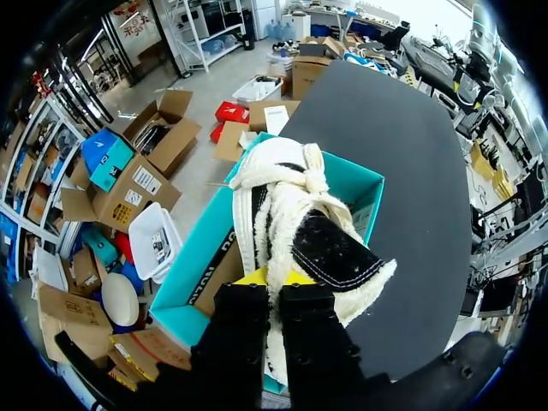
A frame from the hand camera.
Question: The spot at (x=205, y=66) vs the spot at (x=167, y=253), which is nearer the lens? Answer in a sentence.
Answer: The spot at (x=167, y=253) is nearer.

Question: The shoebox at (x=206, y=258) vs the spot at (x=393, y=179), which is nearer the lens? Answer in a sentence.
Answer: The shoebox at (x=206, y=258) is nearer.

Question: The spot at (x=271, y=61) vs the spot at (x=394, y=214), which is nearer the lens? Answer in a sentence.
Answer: The spot at (x=394, y=214) is nearer.

